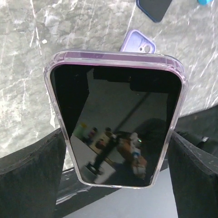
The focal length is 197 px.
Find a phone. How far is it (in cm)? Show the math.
Location: (116, 122)
Opposite edges: (56, 117), (176, 122)
Size in the image = √((176 − 56)² + (122 − 117)²) = 120 px
Physical size ≈ 7.2 cm
Distance from the camera = focal length × physical size ÷ size in the image = 197 × 7.2 ÷ 120 = 11.8 cm
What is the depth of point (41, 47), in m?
0.31
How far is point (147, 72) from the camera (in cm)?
9.3
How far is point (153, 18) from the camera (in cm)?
39.9
